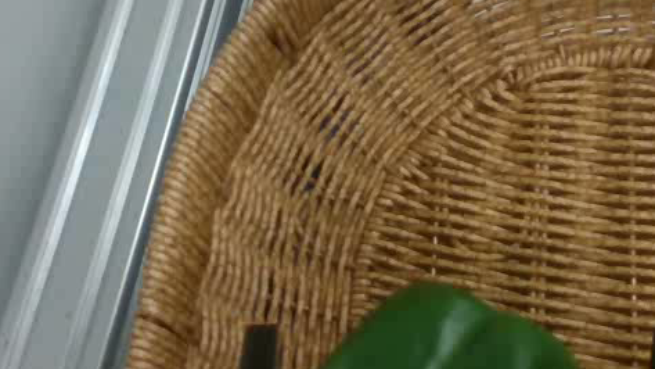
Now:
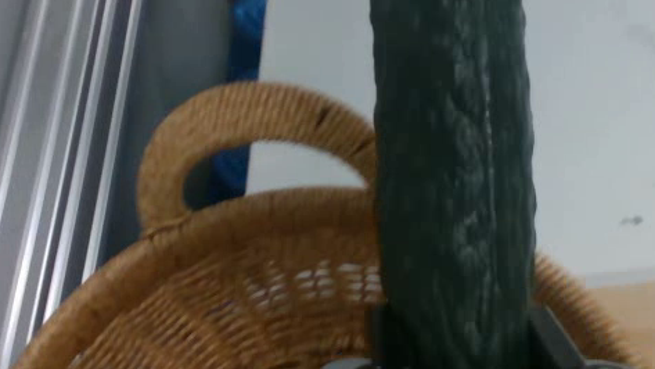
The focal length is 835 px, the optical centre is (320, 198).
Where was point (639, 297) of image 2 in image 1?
out of view
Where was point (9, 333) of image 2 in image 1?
[151, 67]
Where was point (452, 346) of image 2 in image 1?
out of view
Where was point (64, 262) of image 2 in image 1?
[218, 2]
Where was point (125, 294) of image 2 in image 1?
out of view
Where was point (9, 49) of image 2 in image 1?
out of view
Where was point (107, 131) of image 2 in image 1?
out of view
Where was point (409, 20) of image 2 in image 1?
out of view
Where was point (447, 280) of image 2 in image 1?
out of view
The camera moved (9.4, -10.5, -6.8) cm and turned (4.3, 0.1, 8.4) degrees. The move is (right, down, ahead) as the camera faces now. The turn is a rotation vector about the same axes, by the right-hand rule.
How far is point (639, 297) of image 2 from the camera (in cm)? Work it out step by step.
In image 1: out of view, so can't triangulate
Depth: about 34.7 cm
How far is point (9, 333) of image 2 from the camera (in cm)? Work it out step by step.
In image 1: (151, 67)
Lens distortion: small
Without the rotation = (151, 67) rotated by (-4.3, -0.1, -8.4) degrees = (138, 156)
Shift in y = 156 - 333 = -177 px
Pixels from centre = 156 - 198 = -42 px
Depth = (focal length * move down - pixels from centre * move ahead) / shift = (835 * (-10.5) - (-42) * (-6.8)) / (-177) = (-8767.5 - 285.6) / (-177) = -9053.1 / (-177) = 51.1 cm
